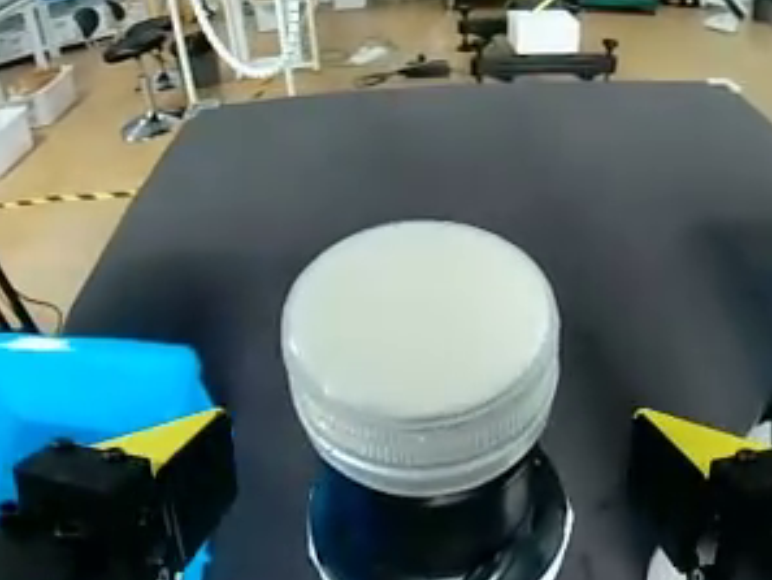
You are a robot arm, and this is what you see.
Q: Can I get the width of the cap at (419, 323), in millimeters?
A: 36
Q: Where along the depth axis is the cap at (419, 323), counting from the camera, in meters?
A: 0.07
